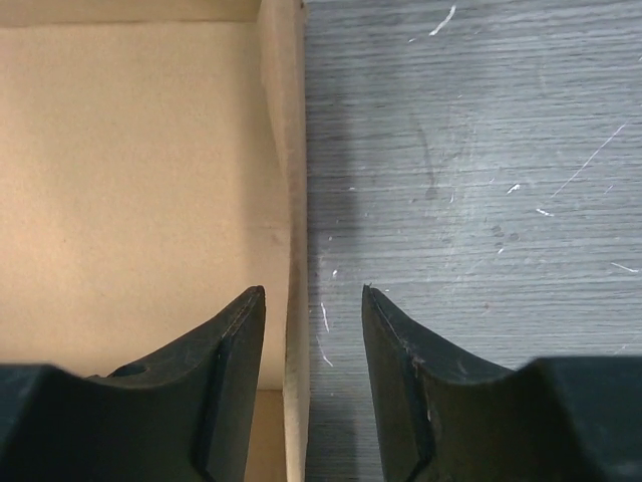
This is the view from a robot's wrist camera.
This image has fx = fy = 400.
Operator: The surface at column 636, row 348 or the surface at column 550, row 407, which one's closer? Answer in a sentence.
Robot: Looking at the surface at column 550, row 407 and the surface at column 636, row 348, the camera sits closer to the surface at column 550, row 407.
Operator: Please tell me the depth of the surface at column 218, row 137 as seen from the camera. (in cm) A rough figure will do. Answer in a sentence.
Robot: In this image, the depth of the surface at column 218, row 137 is roughly 17 centimetres.
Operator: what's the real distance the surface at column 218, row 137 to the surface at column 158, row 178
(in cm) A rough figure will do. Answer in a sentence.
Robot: The direct distance between the surface at column 218, row 137 and the surface at column 158, row 178 works out to 3 centimetres.
